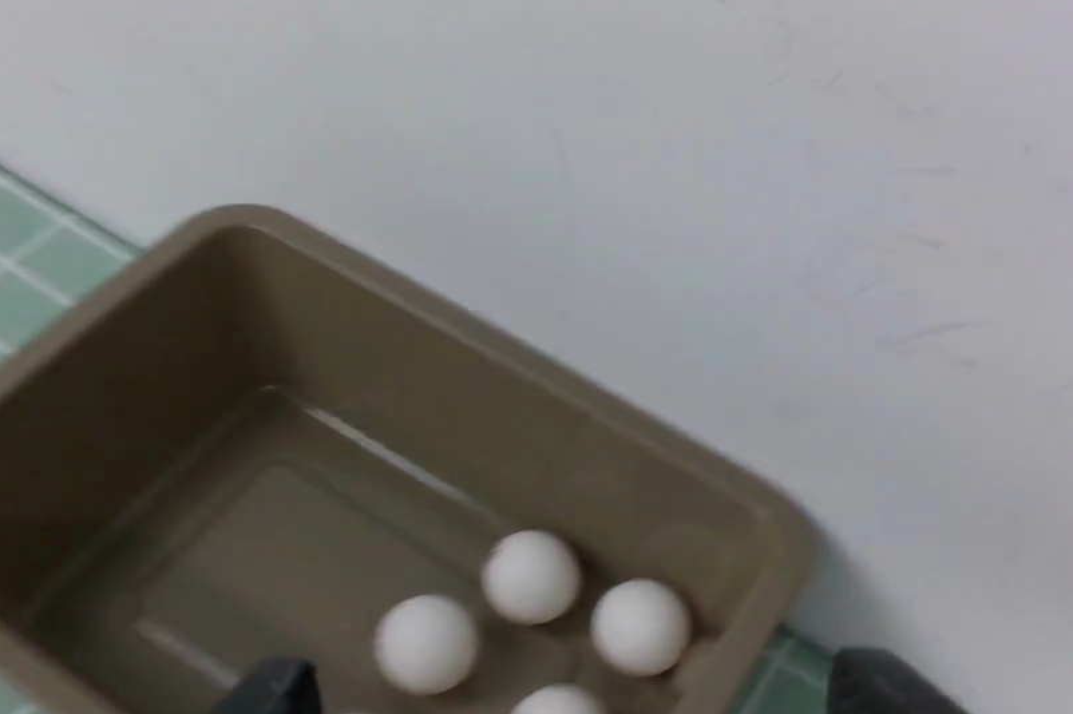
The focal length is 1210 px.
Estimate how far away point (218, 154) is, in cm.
51.9
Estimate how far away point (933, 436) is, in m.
0.386
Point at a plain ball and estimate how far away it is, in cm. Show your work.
Pixel: (531, 575)
Edge pixels: (498, 543), (565, 610)
Size in the image = sqrt((565 - 498)**2 + (610 - 543)**2) = 95 px
Real size ~ 3.9 cm
Distance from the camera = focal length * real size / size in the image = 1210 * 3.9 / 95 = 49.7 cm
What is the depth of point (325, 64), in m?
0.436
